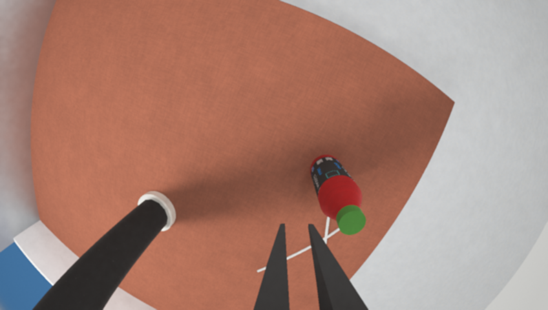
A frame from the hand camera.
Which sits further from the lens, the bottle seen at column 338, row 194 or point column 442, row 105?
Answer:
Point column 442, row 105.
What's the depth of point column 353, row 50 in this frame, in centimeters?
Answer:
Around 32.1 cm.
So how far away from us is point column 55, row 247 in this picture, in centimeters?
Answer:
Around 47.5 cm.
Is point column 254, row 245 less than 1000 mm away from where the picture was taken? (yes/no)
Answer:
Yes.
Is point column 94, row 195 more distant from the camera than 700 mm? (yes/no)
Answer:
No.
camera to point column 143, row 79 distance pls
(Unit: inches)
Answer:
Around 13.8 in.
